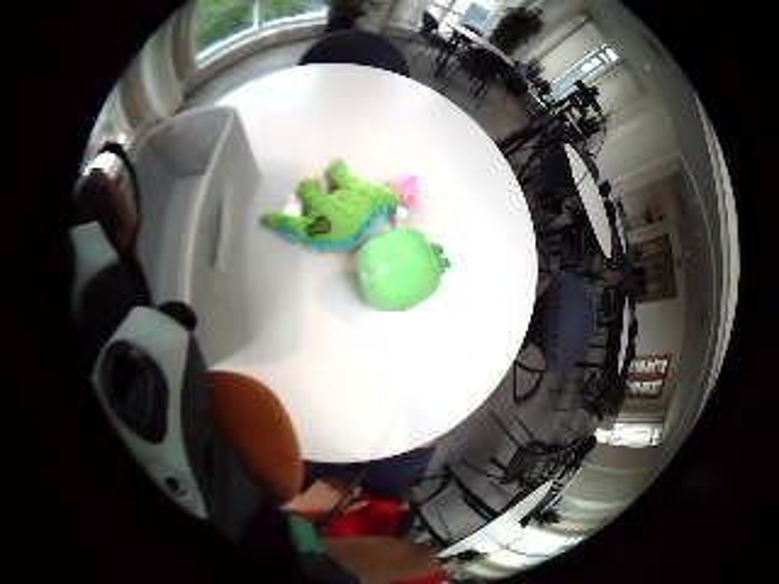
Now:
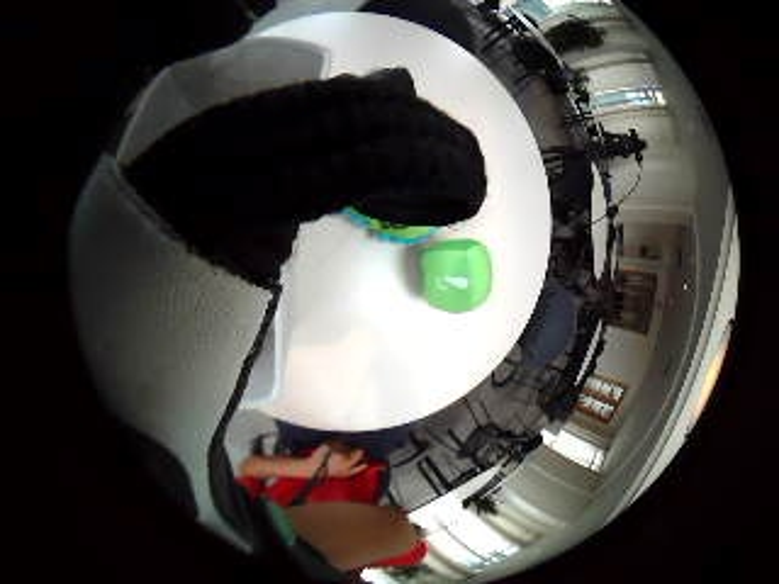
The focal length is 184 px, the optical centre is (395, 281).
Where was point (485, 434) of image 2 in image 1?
[529, 453]
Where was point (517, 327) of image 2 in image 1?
[515, 324]
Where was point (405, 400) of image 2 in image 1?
[381, 430]
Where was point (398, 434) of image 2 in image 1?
[405, 473]
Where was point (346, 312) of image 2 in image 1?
[293, 331]
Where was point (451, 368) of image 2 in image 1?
[434, 387]
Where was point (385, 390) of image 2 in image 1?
[353, 418]
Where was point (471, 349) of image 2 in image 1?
[455, 359]
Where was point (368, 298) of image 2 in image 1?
[312, 313]
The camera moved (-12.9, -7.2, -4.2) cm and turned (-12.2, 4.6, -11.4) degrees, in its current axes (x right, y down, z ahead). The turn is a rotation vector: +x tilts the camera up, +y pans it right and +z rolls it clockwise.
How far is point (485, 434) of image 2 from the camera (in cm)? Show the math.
In image 1: (529, 453)
Lens distortion: too large to triangulate
Depth ≈ 133.4 cm
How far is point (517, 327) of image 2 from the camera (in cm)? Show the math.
In image 1: (515, 324)
Lens distortion: too large to triangulate
Depth ≈ 51.3 cm
